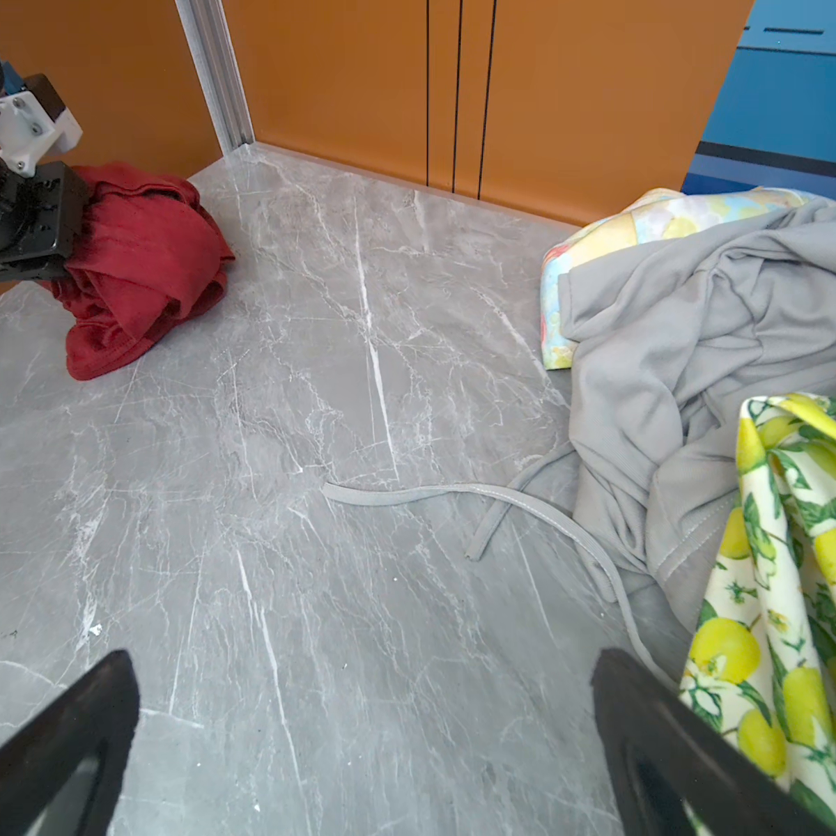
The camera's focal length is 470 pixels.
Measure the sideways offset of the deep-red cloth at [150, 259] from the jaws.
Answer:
left: 6.5 inches
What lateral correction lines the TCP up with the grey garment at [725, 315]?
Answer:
right: 8.5 inches
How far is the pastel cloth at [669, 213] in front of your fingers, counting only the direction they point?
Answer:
approximately 10.9 inches
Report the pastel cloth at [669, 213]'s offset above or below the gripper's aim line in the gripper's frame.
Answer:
up: 2.1 inches
